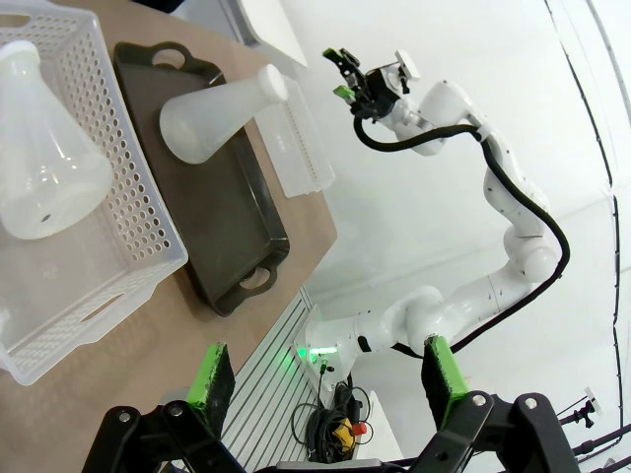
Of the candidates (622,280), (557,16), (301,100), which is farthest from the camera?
(622,280)

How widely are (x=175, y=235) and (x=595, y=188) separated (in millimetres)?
1852

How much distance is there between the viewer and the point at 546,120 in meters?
1.335

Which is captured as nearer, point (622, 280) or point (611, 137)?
point (611, 137)

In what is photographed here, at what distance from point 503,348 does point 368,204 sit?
114.0 centimetres

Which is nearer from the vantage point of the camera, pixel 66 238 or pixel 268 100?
pixel 66 238

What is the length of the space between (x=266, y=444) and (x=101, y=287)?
56.9 cm

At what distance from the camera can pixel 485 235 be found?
169.3cm

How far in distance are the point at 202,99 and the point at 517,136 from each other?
4.887 feet

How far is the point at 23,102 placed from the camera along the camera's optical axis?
195 mm

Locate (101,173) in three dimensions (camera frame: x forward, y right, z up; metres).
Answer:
(0.245, -0.170, 0.053)

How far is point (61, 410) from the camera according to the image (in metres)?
0.222

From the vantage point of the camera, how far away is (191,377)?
0.380 metres

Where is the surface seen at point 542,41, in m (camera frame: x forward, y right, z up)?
(1.200, 1.030, 0.902)

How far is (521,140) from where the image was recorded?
1413 mm

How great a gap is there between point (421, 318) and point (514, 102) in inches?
44.97

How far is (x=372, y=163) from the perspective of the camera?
168.9 cm

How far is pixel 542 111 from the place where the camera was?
4.351 feet

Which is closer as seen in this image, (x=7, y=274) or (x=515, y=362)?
(x=7, y=274)

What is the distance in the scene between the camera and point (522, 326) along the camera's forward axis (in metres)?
1.721

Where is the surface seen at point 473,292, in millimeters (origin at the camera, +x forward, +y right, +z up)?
(869, 416, -134)

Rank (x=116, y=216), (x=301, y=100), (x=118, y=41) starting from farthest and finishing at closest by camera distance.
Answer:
(x=301, y=100), (x=118, y=41), (x=116, y=216)

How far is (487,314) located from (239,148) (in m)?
0.730
